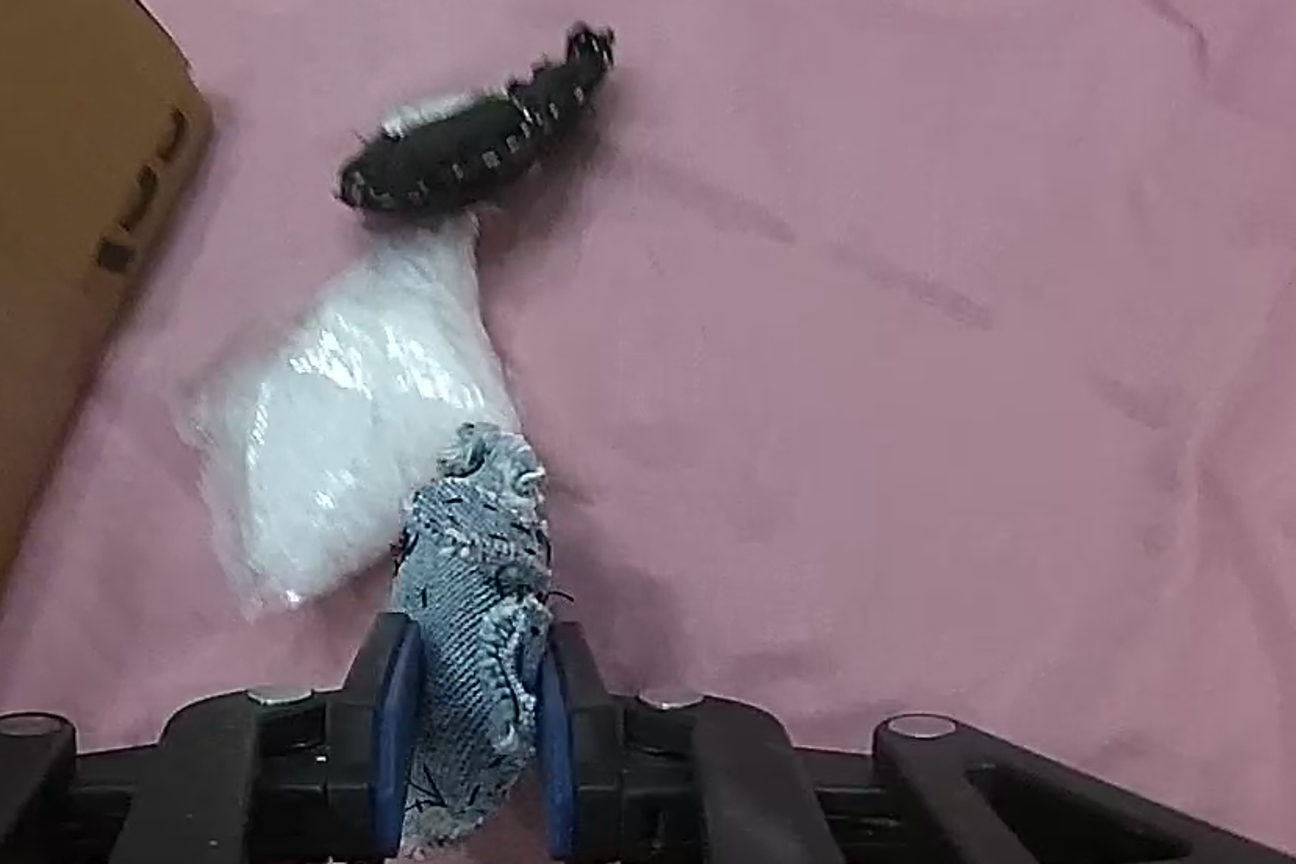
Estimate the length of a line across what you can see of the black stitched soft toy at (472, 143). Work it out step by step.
True span ≈ 6.4 cm
Edge pixels: (348, 207), (608, 75)
Span in the image = √((608 − 348)² + (207 − 75)²) = 292 px
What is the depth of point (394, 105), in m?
0.281
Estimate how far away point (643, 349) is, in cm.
21.8
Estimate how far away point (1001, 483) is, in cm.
17.5
